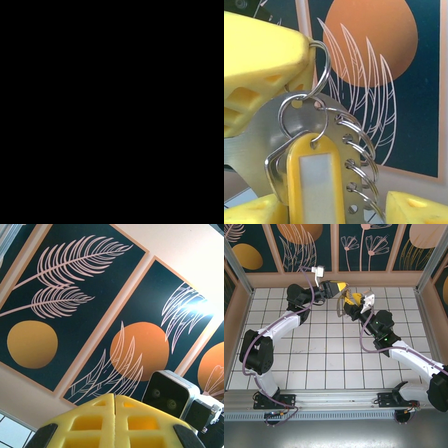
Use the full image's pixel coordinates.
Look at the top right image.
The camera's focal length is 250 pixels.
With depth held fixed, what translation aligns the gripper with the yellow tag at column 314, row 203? You'd go 0.8 cm left and 0.8 cm up.
